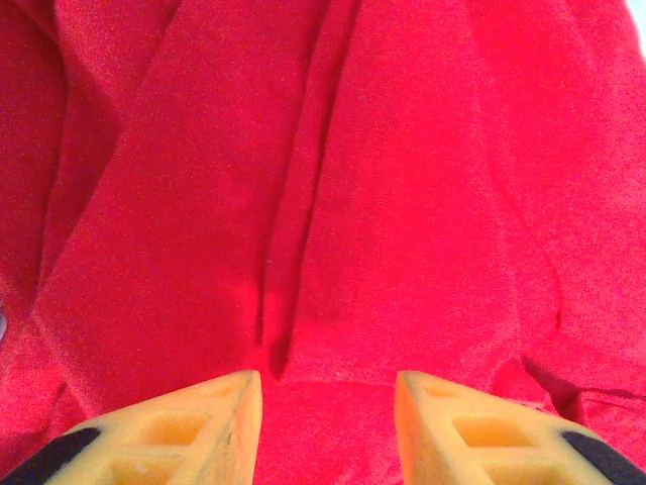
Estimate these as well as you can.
Prompt: Tell me if the surface at [39, 124] is beyond 4 centimeters from the camera. Return a boolean.
Response: true

Prompt: need distance the surface at [136, 35] to the surface at [39, 124]
Use cm.
Response: about 2.8 centimeters

Prompt: Is the camera more than 3 centimeters away from the surface at [116, 421]? Return a boolean.
Response: true

Prompt: Say the depth of the surface at [382, 423]. Use cm.
Response: about 14.6 centimeters

Prompt: For this image, determine the depth of the surface at [92, 393]. Use cm.
Response: about 10.2 centimeters

Prompt: Is the surface at [327, 195] nearer the camera than the surface at [136, 35], or is it the reverse?
Response: the surface at [136, 35]

Prompt: So how far away from us is the surface at [221, 304] in this picture in cm?
Response: about 11.0 centimeters

Prompt: Say how far the surface at [116, 421] is from the surface at [382, 423]. Use cm.
Response: about 10.4 centimeters

